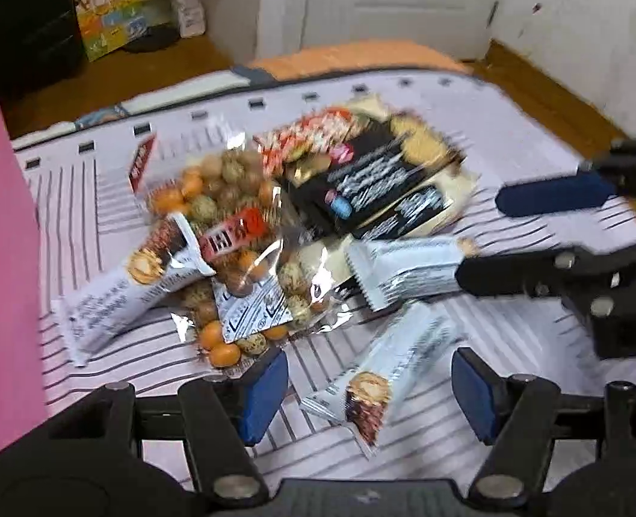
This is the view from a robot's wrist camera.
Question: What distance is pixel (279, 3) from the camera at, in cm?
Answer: 111.1 cm

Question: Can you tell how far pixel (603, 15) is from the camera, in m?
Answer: 1.111 m

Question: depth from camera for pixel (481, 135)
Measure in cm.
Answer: 40.0 cm

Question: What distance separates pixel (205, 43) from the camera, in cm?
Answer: 145.8 cm

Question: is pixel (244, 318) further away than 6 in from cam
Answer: yes

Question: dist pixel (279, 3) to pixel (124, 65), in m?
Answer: 0.589 m

